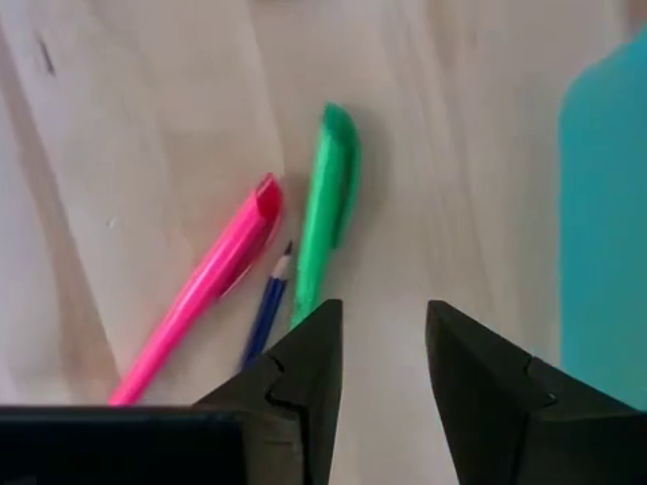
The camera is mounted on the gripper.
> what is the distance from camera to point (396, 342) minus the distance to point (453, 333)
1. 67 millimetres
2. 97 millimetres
2
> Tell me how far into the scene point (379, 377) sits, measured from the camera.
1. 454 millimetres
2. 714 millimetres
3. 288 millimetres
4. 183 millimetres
4
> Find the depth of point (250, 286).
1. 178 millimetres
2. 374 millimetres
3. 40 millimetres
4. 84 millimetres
1
